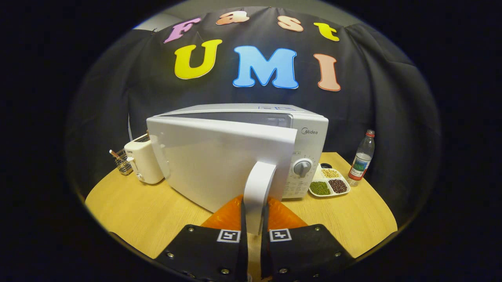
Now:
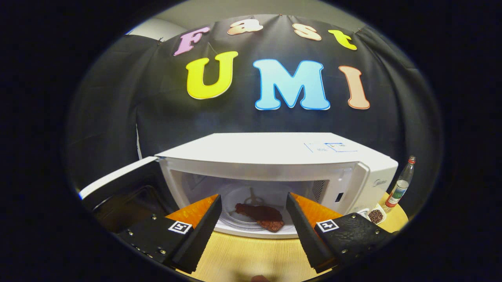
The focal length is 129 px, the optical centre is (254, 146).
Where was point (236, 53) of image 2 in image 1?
[220, 41]
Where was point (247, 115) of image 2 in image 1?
[226, 93]
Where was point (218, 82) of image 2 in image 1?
[202, 65]
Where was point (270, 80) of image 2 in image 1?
[247, 63]
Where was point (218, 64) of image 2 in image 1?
[203, 50]
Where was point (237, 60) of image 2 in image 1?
[221, 46]
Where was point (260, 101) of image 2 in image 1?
[237, 80]
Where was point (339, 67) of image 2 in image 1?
[314, 55]
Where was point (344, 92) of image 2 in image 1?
[315, 75]
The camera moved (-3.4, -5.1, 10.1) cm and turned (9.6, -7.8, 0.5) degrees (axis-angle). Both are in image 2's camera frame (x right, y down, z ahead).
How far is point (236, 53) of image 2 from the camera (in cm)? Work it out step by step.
Match in image 1: (220, 41)
Lens distortion: too large to triangulate
Depth ~ 50.8 cm
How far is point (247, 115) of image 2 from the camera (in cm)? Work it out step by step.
Match in image 1: (226, 93)
Lens distortion: too large to triangulate
Depth ~ 57.5 cm
